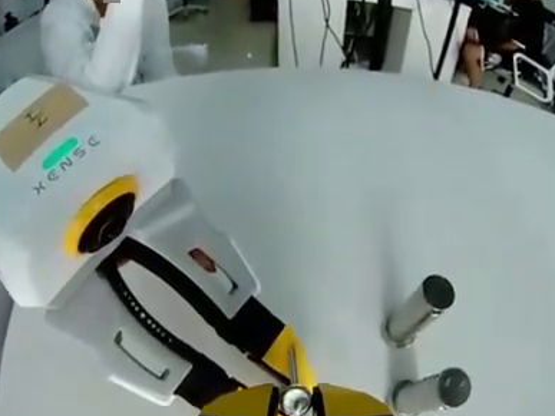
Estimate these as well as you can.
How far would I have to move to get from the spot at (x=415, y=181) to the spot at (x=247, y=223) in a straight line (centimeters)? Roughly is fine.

16

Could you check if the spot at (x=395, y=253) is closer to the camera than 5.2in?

no

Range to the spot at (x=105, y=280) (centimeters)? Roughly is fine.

11

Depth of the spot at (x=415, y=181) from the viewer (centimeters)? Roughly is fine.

27

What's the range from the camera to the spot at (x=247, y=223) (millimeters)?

241

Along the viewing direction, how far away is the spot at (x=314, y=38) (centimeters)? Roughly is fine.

168

